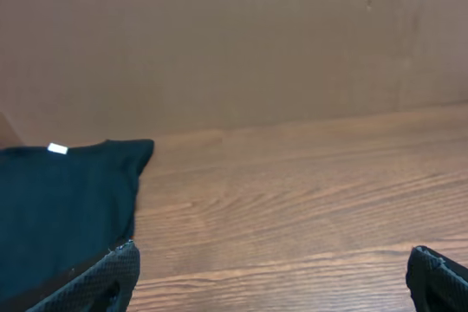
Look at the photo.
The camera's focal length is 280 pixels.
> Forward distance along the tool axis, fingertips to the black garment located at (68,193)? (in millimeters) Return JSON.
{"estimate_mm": 253}
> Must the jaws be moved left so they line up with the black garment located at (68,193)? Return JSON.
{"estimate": true}
